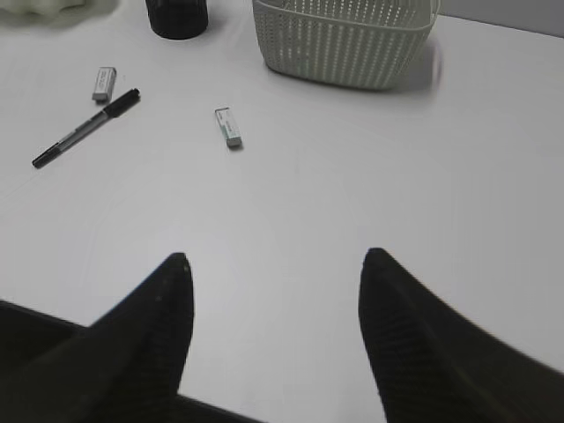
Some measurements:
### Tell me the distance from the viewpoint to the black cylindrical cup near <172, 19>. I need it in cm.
about 55.6 cm

